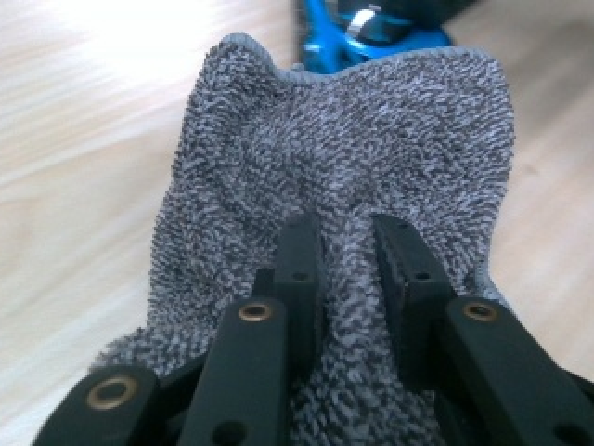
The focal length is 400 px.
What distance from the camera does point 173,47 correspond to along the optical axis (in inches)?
7.52

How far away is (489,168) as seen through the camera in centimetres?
11.0

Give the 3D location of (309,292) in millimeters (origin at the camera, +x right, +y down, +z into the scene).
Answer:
(2, 12, 71)

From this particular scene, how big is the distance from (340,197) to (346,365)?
0.040m

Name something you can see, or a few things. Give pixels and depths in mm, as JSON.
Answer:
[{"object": "cloth", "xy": [340, 140], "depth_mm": 102}]

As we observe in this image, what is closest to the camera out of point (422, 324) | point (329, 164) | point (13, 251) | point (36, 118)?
point (422, 324)

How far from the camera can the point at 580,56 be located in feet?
0.717

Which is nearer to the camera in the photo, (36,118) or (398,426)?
(398,426)

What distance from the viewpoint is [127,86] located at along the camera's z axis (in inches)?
6.98

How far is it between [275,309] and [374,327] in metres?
0.024

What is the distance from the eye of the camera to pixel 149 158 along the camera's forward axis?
0.528ft

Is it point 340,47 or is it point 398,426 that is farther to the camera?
point 340,47

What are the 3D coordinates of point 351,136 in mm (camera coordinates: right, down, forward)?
(14, -22, 102)

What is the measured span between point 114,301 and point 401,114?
0.107 m

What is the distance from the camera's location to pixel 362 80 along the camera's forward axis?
0.107 metres

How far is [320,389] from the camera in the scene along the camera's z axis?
0.076 m

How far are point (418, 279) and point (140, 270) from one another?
10.1cm

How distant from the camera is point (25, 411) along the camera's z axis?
117 millimetres
